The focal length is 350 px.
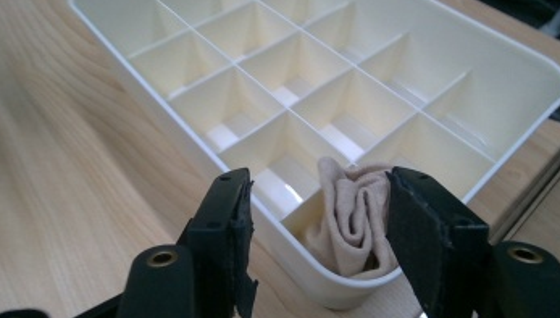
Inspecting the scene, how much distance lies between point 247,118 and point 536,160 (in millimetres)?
226

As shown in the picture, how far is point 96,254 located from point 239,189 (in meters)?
0.179

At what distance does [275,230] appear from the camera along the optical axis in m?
0.157

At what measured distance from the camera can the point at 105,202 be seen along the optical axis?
0.809 feet

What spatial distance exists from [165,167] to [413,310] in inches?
7.64

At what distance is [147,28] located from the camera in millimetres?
312

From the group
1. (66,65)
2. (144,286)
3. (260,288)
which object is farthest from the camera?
(66,65)

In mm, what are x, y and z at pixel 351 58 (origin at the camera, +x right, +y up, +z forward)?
(65, 92, 323)

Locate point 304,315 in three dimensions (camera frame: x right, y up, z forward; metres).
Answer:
(0.014, -0.091, 0.201)

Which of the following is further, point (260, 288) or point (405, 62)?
point (405, 62)

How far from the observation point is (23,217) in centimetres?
24.1

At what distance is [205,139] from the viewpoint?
0.274 metres

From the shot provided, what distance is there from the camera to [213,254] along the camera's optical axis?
7.2 cm

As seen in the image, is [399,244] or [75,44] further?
[75,44]

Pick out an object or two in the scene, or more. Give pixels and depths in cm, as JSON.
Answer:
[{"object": "rolled beige cloth", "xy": [352, 218], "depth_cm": 16.4}]

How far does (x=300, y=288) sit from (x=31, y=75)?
1.000 ft

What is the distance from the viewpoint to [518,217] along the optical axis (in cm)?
23.1

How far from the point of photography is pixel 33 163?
0.267m
